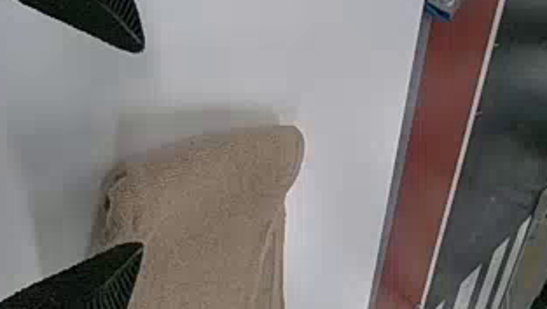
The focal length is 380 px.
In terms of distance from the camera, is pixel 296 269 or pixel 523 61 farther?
pixel 523 61

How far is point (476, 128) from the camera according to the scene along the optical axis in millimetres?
2924

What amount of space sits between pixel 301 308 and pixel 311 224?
130 mm

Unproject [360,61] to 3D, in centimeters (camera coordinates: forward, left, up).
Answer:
(40.9, -9.6, 10.2)

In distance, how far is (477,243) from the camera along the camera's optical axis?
4.061 m

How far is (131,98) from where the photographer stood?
0.265m

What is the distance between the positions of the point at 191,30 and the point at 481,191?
3.892 meters

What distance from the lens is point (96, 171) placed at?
10.49 inches

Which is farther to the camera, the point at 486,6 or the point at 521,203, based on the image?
the point at 521,203

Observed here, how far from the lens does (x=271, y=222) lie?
1.223 feet

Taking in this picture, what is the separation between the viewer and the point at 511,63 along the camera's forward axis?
2981 mm

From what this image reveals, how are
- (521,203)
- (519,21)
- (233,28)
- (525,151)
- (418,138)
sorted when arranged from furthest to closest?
1. (521,203)
2. (525,151)
3. (519,21)
4. (418,138)
5. (233,28)

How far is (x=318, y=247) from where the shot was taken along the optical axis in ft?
1.574

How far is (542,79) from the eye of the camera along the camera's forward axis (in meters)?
3.723

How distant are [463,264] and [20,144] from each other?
14.725ft

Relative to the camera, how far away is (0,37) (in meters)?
0.208

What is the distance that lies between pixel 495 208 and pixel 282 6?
180.72 inches

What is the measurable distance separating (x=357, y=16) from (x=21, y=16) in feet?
0.942

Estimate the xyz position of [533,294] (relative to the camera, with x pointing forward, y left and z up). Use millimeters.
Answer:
(7762, -5557, -2988)

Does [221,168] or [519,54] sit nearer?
[221,168]

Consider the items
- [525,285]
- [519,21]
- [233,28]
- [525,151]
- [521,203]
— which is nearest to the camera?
[233,28]

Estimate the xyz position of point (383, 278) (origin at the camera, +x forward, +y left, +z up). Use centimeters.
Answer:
(269.6, -79.6, -89.4)

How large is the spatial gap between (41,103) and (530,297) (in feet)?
32.260
